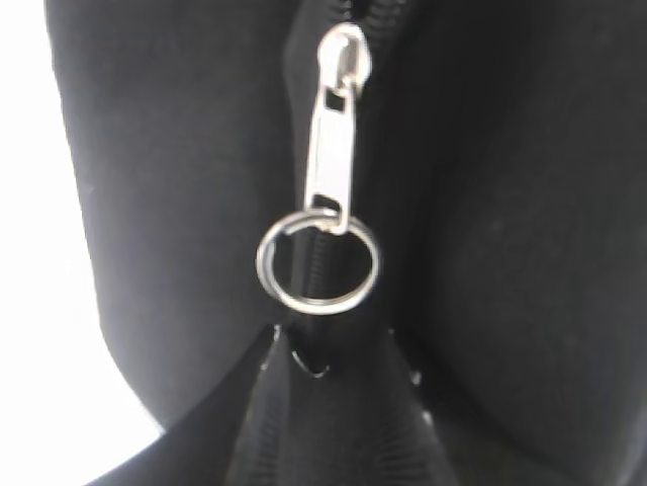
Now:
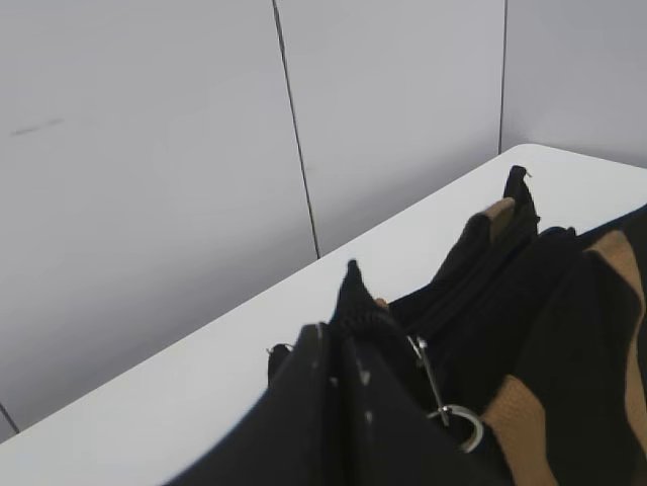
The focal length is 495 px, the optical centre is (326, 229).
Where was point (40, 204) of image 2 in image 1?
out of view
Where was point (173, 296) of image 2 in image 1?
out of view
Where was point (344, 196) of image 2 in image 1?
out of view
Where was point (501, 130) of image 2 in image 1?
out of view
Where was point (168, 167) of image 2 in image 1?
out of view
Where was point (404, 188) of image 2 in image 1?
out of view
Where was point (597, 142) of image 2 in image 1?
out of view
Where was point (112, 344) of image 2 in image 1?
out of view
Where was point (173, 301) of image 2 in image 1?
out of view
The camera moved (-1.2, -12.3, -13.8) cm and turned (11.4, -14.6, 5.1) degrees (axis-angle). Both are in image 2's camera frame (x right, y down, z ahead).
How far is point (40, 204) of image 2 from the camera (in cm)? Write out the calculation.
Same point in image 1: out of view, so can't triangulate
Estimated depth ≈ 48.3 cm
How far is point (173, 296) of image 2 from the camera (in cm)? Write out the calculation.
Same point in image 1: out of view, so can't triangulate
Estimated depth ≈ 60.8 cm
